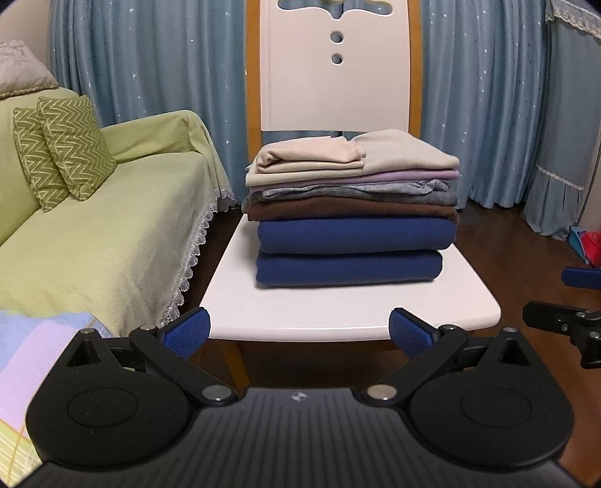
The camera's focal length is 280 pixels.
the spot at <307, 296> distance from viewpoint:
322 millimeters
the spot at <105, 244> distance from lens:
452 millimeters
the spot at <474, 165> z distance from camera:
1241 millimeters
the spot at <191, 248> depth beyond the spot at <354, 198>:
408 millimeters
